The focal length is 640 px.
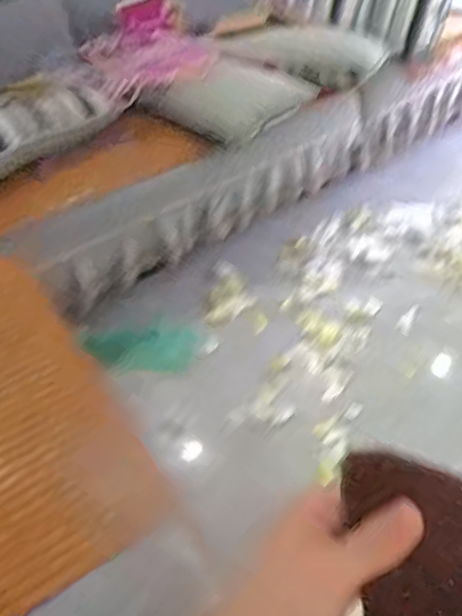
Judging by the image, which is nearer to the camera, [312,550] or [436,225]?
[312,550]

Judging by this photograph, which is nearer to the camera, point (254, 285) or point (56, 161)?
point (56, 161)

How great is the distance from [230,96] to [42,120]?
0.479 m

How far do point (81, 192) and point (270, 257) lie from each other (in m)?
0.590

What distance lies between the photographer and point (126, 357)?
170.5 cm

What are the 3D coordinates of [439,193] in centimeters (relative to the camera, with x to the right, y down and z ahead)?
(72.5, -39.9, 215.1)

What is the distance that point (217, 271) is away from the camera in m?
1.893

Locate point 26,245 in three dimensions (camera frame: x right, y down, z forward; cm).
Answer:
(-48.5, -15.4, 156.5)

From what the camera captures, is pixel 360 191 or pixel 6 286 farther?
pixel 360 191

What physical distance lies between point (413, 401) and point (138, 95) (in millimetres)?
1130

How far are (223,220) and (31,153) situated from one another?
54.8 cm

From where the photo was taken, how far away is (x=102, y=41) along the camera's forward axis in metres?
1.721

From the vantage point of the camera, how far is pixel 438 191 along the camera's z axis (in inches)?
85.14

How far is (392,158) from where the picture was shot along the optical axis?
7.172ft

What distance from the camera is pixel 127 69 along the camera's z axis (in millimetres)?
1691

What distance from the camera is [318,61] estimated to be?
70.14 inches

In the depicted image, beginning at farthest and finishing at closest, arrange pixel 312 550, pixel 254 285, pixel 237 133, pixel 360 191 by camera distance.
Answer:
1. pixel 360 191
2. pixel 254 285
3. pixel 237 133
4. pixel 312 550

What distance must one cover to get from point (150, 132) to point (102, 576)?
1112 millimetres

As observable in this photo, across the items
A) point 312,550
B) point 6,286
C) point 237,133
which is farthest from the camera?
point 237,133

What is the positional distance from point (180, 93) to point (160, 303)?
578 mm

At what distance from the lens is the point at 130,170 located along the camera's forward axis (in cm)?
165.9

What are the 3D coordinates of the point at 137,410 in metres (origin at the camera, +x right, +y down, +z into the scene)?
(-0.225, 0.249, 1.607)

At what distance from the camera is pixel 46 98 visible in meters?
1.584
